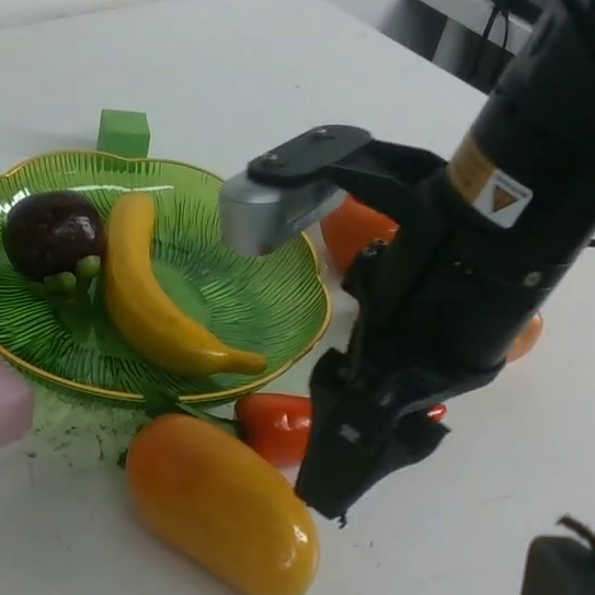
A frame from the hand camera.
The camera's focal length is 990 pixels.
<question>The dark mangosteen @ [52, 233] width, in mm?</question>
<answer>61mm.</answer>
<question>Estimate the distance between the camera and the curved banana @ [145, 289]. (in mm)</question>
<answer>577mm.</answer>
